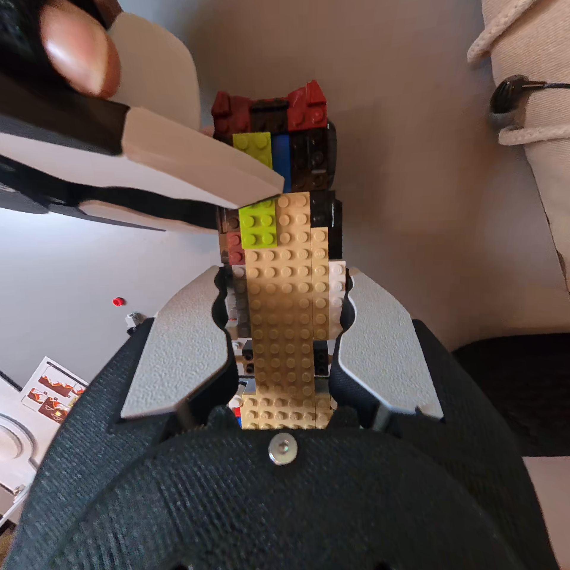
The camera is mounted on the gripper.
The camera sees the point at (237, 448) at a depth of 5 centimetres.
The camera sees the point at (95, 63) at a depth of 6 centimetres.
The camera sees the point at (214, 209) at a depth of 14 centimetres.
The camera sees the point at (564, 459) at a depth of 25 centimetres.
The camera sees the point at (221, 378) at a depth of 7 centimetres.
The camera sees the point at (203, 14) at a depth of 15 centimetres.
